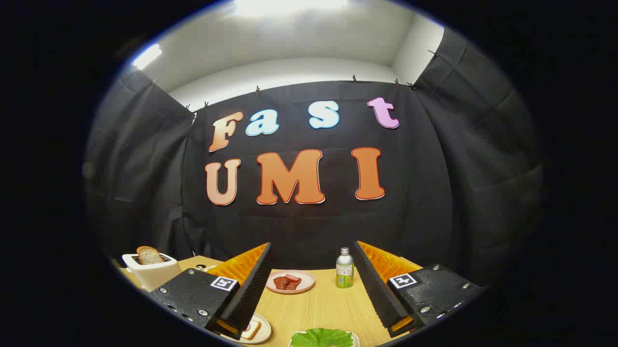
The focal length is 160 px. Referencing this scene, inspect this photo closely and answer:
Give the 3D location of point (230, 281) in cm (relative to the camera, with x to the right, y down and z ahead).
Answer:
(-4.7, 6.6, 6.1)

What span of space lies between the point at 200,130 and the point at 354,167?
4.270 feet

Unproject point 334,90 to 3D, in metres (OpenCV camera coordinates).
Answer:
(0.159, -0.778, 1.016)

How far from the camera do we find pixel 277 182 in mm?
846

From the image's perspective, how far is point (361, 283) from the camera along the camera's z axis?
0.447 m

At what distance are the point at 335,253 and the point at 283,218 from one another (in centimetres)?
34.3

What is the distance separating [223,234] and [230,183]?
377 millimetres

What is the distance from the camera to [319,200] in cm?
79.8

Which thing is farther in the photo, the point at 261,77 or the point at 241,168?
the point at 261,77

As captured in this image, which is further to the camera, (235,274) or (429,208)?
(429,208)

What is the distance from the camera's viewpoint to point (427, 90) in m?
0.841

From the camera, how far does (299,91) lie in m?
1.042

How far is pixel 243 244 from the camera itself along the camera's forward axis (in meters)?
0.797

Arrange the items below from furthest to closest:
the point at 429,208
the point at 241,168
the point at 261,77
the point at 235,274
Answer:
1. the point at 261,77
2. the point at 241,168
3. the point at 429,208
4. the point at 235,274

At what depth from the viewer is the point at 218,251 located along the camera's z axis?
81.5cm

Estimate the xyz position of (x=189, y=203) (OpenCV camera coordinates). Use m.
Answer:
(-0.935, 0.205, 0.906)

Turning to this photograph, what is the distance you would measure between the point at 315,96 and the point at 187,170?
1.190 m

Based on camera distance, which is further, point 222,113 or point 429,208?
point 222,113

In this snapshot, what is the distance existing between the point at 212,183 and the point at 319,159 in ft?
2.395

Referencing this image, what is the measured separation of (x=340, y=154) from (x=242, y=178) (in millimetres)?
598

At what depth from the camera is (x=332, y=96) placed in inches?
39.28

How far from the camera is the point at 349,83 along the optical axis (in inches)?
40.58

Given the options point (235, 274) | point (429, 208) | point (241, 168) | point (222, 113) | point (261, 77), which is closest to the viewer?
point (235, 274)
